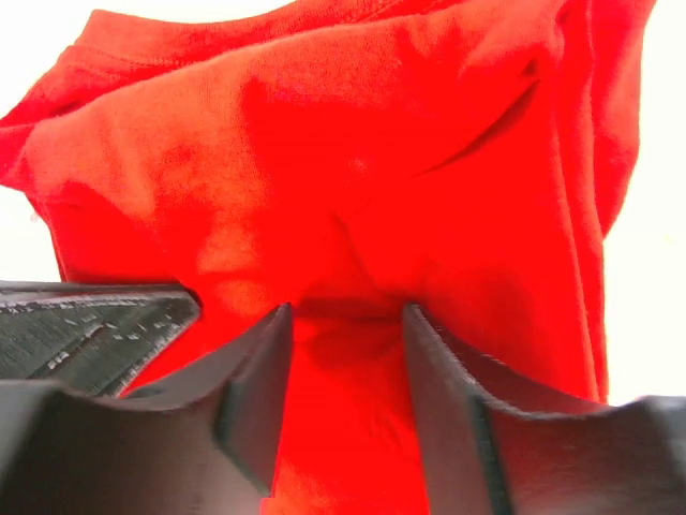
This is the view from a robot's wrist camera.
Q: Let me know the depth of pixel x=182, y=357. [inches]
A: 7.5 inches
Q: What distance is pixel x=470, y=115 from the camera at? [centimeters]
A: 11.6 centimeters
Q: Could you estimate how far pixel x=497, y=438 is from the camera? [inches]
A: 2.3 inches
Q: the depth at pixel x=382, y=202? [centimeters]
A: 13.6 centimeters
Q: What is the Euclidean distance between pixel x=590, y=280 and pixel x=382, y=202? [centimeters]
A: 6.7 centimeters
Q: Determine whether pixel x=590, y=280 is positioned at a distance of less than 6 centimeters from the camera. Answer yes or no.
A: No
